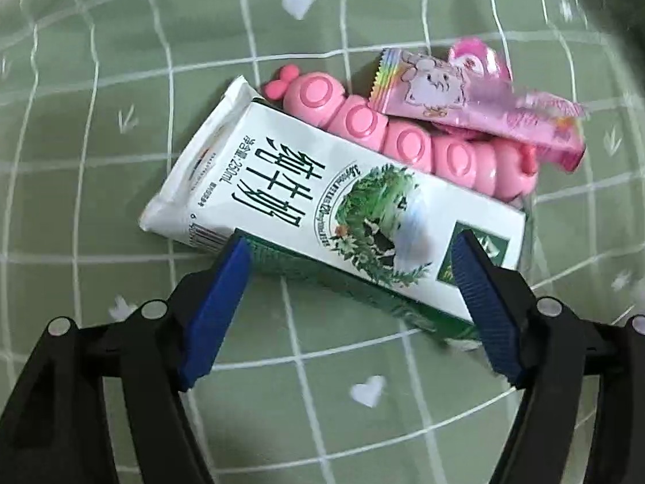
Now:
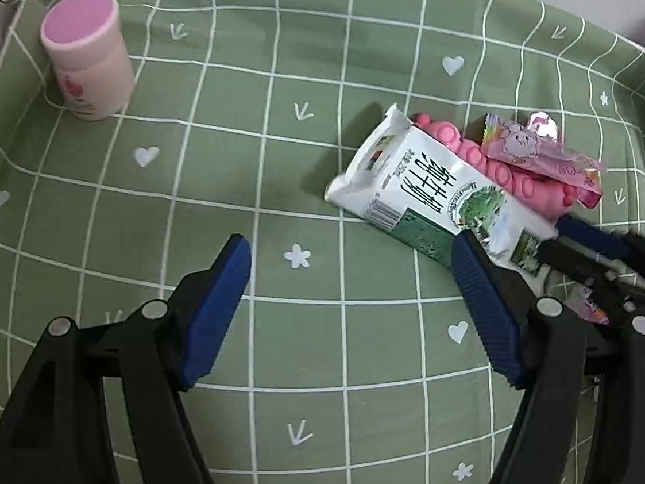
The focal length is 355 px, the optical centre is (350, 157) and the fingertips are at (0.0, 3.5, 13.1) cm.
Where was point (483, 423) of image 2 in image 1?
out of view
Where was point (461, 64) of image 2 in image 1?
out of view
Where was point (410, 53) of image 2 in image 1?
[235, 5]
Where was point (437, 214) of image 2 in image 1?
[293, 227]
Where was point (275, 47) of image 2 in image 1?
[93, 51]
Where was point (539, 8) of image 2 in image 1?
out of view
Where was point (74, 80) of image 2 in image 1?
out of view
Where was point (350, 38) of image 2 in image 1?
[159, 12]
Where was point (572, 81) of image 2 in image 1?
out of view
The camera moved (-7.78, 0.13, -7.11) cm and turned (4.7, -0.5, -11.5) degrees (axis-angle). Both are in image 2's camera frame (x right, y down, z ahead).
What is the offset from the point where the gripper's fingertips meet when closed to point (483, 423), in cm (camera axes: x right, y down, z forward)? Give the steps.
Same point in image 1: out of view, so can't triangulate
Estimated depth ≈ 15.7 cm
Right of the camera ≈ 8.0 cm
Down from the camera ≈ 16.0 cm
Offset = (right, down, depth) − fingertips = (8.0, 16.0, 15.7) − (0.0, 3.5, 13.1) = (8.0, 12.5, 2.6) cm
Between the fingers? no
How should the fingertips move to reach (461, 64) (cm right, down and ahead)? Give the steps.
Same point in image 1: out of view, so can't triangulate
Estimated depth ≈ 23.5 cm
Right of the camera ≈ 7.8 cm
Down from the camera ≈ -6.6 cm
Offset = (right, down, depth) − fingertips = (7.8, -6.6, 23.5) − (0.0, 3.5, 13.1) = (7.8, -10.1, 10.4) cm
Between the fingers? no
